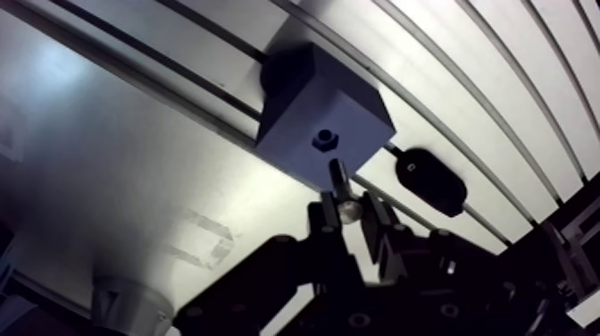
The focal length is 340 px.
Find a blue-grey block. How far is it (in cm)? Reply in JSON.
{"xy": [321, 99], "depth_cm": 22.4}
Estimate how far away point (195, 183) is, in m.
0.352
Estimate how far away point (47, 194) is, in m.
0.377
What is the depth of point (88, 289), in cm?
52.0
